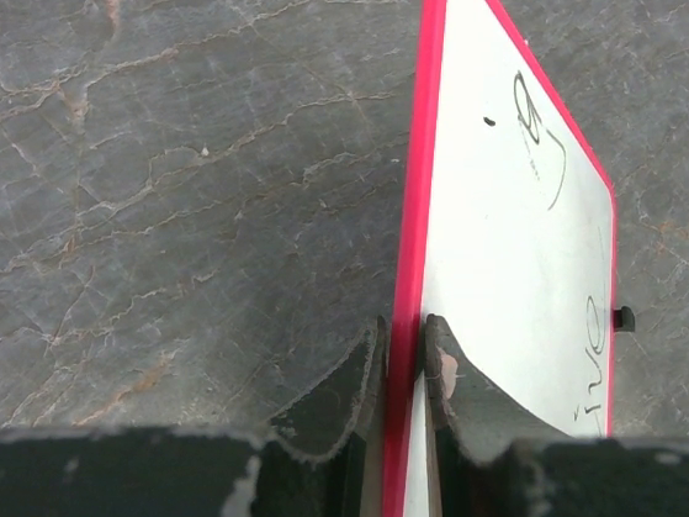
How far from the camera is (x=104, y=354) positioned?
1.047 feet

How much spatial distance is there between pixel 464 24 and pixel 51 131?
264mm

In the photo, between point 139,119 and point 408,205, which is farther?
point 139,119

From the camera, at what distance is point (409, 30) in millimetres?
381

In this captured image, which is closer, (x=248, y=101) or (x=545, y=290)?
(x=545, y=290)

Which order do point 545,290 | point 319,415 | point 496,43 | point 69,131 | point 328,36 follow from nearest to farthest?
point 319,415 → point 496,43 → point 545,290 → point 69,131 → point 328,36

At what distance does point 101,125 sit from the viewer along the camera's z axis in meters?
0.336

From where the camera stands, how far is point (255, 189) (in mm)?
346

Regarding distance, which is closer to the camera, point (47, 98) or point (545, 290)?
point (545, 290)

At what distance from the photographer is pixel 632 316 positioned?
0.362 m

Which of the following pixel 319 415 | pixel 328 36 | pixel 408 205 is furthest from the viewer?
pixel 328 36

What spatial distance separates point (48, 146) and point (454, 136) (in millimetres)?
266

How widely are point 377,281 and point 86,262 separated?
0.171 meters

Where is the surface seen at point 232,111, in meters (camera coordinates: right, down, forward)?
(-0.070, -0.093, 0.351)

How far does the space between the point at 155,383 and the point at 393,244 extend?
0.166m

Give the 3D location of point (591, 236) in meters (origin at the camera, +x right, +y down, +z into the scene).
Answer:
(0.141, -0.013, 0.290)

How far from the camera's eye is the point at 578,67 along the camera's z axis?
0.404 metres

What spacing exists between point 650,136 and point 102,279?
0.412 m

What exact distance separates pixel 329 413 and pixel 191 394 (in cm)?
26.2

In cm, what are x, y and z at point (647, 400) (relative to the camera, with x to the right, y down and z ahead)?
(22.9, 10.8, 37.5)

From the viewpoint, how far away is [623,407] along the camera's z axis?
0.371 metres

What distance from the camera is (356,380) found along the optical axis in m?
0.098

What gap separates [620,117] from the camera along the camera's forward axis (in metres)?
0.405
